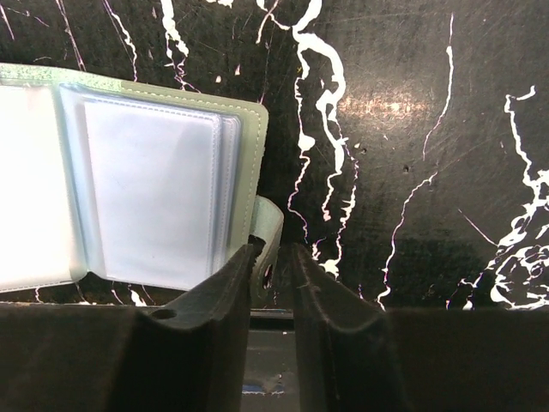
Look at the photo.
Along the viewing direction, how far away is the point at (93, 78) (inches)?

5.1

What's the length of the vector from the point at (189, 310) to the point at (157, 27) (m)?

0.103

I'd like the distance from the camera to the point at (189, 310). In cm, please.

7.8

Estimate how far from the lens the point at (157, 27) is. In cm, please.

12.2

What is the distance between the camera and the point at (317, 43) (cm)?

12.2

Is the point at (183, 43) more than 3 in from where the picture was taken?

Yes

